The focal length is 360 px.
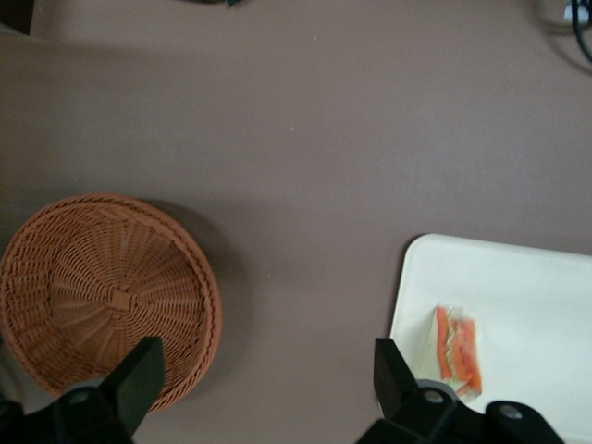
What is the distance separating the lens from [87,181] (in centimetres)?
48.1

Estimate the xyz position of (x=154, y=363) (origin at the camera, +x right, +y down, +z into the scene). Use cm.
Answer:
(-5.6, 5.3, 13.8)

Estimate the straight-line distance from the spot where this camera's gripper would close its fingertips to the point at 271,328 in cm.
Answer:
34.8

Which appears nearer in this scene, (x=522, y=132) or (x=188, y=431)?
(x=522, y=132)

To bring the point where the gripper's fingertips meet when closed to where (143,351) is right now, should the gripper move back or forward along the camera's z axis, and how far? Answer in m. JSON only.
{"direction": "back", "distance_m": 0.034}

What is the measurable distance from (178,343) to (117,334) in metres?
0.09

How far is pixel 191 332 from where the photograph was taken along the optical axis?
487mm

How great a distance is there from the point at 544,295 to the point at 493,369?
0.399 feet

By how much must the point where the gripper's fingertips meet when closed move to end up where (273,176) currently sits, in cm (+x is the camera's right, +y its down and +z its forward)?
(-2.1, -11.9, 30.6)

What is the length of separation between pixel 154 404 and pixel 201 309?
13.3 cm

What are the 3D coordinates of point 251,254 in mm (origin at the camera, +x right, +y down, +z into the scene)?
(-64, 38, 485)

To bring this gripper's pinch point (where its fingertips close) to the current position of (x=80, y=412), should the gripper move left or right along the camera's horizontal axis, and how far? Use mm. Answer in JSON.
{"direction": "left", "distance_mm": 46}

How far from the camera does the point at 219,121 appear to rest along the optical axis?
0.46m

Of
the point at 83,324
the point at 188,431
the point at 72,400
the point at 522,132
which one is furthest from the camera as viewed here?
the point at 188,431

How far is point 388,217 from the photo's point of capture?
470mm

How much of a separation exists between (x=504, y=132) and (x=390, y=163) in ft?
0.48

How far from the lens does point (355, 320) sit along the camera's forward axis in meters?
0.49

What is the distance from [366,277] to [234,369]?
22.8cm

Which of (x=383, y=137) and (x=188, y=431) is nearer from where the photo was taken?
(x=383, y=137)

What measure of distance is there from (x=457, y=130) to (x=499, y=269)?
191 mm

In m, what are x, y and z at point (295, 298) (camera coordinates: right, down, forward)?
(-0.004, 0.098, 0.491)

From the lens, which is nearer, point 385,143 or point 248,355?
point 385,143

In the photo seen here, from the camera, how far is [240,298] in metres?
0.49

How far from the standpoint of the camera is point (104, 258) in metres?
0.48

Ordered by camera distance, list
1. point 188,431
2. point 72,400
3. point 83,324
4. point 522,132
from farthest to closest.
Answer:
point 188,431 → point 83,324 → point 522,132 → point 72,400

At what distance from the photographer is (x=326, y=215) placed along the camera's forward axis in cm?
47.3

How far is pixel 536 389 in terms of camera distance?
0.49 metres
